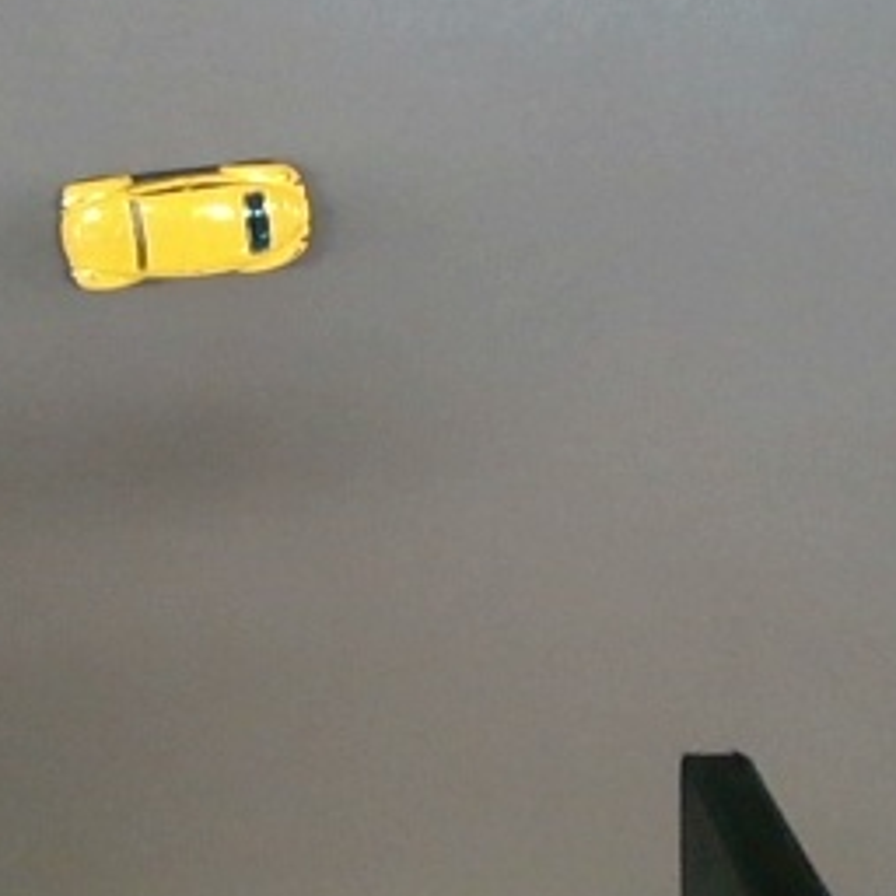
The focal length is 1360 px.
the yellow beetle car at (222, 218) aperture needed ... 42 mm
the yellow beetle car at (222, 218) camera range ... 553 mm
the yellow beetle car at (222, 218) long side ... 105 mm
